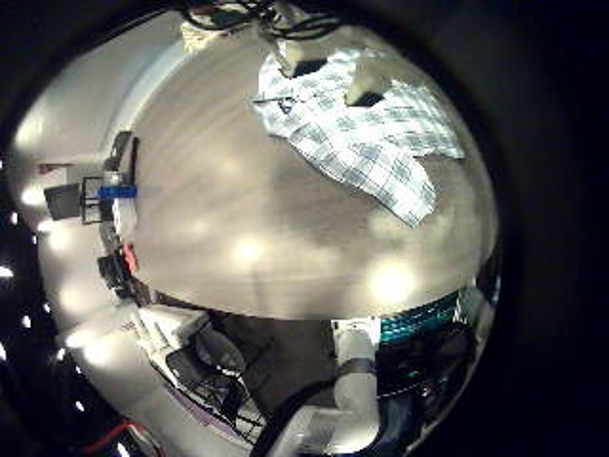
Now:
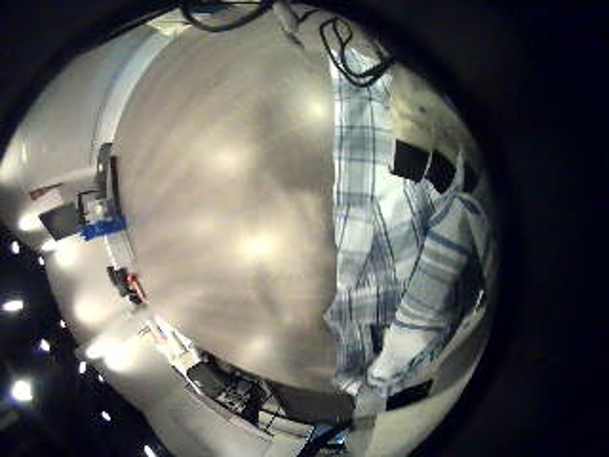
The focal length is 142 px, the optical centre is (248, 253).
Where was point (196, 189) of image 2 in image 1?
[207, 149]
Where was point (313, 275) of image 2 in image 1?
[268, 181]
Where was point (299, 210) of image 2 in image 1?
[260, 149]
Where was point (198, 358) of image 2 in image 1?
[179, 346]
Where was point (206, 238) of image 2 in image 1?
[208, 178]
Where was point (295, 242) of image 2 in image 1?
[258, 165]
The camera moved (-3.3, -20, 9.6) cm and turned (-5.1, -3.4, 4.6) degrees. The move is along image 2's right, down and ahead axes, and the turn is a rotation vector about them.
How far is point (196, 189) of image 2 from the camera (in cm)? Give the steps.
Same point in image 1: (207, 149)
Lens distortion: too large to triangulate
Depth ~ 21.5 cm
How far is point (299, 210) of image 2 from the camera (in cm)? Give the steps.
Same point in image 1: (260, 149)
Lens distortion: too large to triangulate
Depth ~ 14.3 cm
